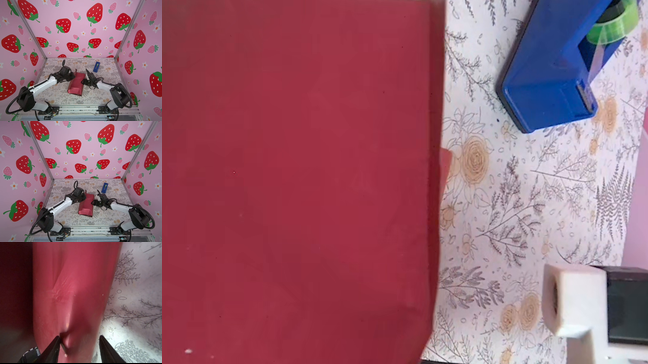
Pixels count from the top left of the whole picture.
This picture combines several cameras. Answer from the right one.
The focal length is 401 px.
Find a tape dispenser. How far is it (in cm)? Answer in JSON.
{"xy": [571, 35], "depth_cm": 32.9}
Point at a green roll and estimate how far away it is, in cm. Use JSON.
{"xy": [611, 19], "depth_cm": 33.7}
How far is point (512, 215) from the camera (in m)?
0.395
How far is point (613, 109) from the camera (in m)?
0.520
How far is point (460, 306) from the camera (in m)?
0.358
